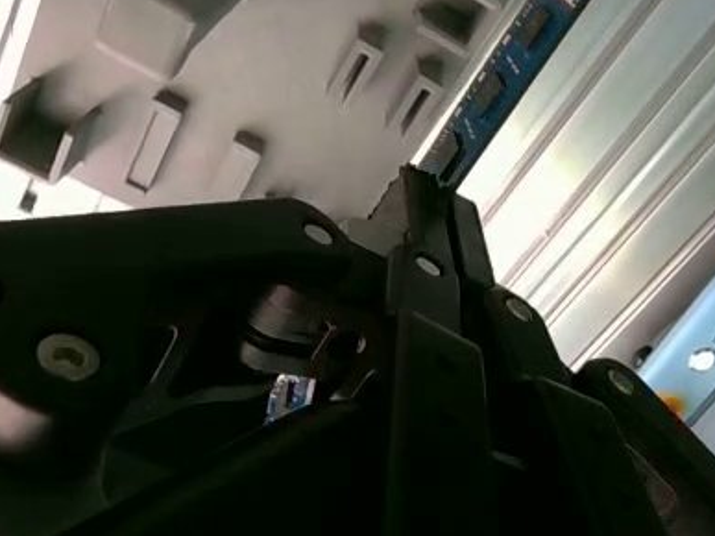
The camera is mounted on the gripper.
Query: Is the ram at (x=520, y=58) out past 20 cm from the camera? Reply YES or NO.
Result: NO
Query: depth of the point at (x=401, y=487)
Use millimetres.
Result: 74 mm
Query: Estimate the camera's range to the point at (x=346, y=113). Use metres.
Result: 0.403 m
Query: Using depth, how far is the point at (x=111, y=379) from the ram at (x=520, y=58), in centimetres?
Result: 12.1 cm
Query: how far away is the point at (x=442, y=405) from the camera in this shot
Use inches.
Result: 3.5 in
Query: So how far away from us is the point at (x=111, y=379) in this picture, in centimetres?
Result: 7.6 cm
